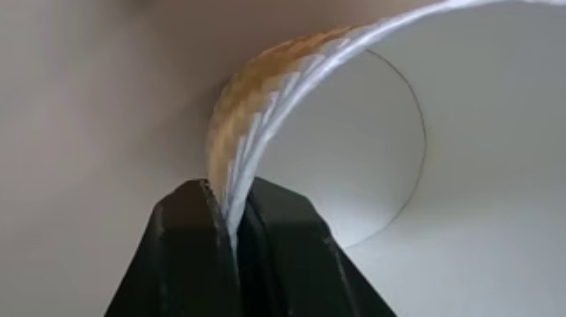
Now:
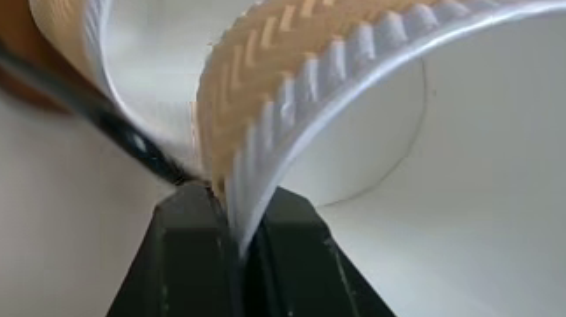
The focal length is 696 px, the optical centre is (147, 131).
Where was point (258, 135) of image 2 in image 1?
moved
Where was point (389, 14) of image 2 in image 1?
moved
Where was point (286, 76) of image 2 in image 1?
moved
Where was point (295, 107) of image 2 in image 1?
moved
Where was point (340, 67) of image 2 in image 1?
moved
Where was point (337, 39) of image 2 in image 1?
moved
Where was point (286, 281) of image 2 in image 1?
on the gripper
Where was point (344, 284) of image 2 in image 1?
on the gripper
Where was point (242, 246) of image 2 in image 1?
on the gripper
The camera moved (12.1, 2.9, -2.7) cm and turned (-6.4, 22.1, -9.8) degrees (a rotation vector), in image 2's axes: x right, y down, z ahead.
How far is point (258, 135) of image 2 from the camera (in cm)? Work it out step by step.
In image 1: it moved, so can't triangulate
Estimated depth ≈ 8.1 cm
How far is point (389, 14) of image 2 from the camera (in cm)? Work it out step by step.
In image 1: it moved, so can't triangulate
Estimated depth ≈ 8.5 cm
